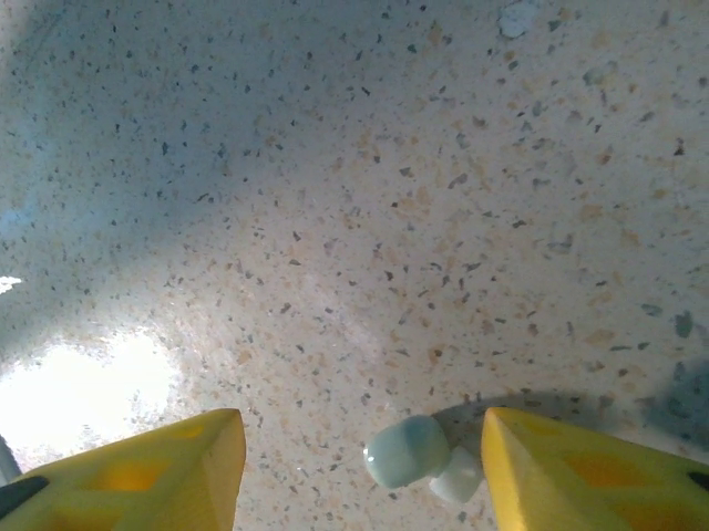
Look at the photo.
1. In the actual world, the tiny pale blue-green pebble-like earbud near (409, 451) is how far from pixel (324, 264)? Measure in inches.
~2.1 in
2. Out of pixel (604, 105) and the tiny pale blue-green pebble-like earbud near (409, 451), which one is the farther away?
The tiny pale blue-green pebble-like earbud near (409, 451)
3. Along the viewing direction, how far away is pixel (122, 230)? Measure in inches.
~6.5 in
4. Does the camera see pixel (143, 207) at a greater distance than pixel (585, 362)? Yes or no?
Yes
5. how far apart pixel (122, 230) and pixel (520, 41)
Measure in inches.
~5.8 in
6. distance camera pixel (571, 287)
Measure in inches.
~3.7 in
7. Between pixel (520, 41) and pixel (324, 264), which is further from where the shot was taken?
Pixel (324, 264)
